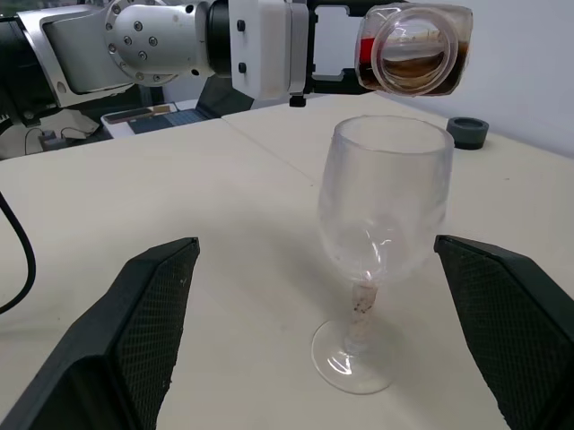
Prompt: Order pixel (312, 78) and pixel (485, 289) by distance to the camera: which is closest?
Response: pixel (485, 289)

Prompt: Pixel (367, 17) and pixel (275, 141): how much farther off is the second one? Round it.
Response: 0.43 m

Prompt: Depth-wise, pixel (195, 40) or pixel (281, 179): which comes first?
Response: pixel (195, 40)

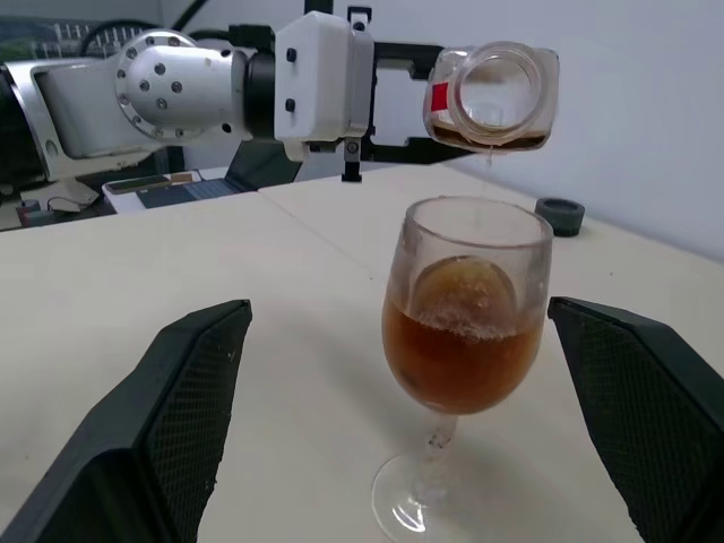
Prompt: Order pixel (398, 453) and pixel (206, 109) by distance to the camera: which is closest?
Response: pixel (206, 109)

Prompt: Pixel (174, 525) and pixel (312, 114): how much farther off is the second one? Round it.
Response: 0.14 m

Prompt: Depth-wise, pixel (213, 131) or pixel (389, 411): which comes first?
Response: pixel (213, 131)

